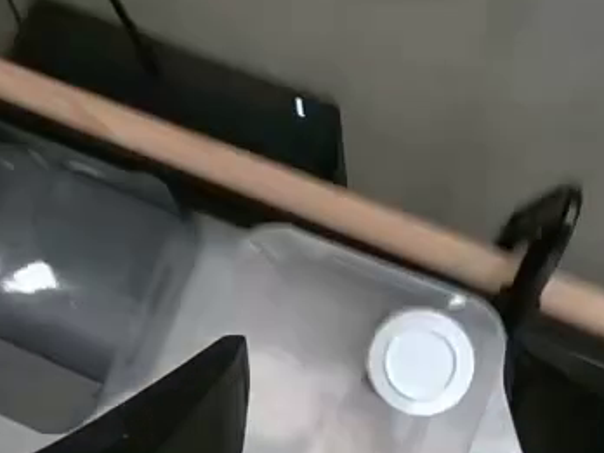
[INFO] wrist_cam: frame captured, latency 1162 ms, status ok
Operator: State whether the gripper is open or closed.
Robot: The gripper looks open, with its dark fingers spread apart.
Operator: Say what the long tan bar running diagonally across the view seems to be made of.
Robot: Wood
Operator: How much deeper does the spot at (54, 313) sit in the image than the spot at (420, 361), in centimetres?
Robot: 13.4 cm
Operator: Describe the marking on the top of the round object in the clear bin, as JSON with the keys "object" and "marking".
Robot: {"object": "round white object", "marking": "a smaller circle inside the outer rim"}
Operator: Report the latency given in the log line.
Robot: 1162 ms
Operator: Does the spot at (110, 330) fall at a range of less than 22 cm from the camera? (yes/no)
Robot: No
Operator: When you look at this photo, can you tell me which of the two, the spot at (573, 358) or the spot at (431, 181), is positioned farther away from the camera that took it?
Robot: The spot at (431, 181)
